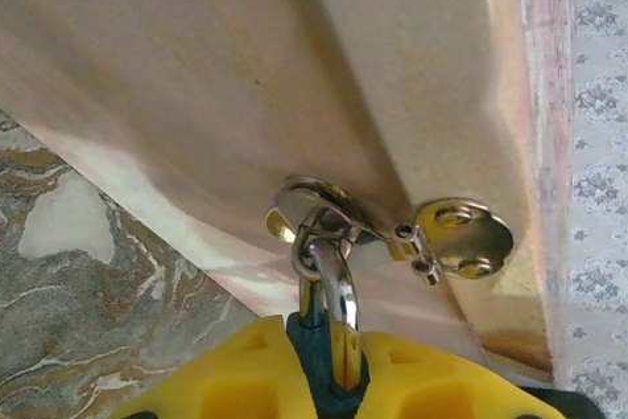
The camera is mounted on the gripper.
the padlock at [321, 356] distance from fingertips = 1 centimetre
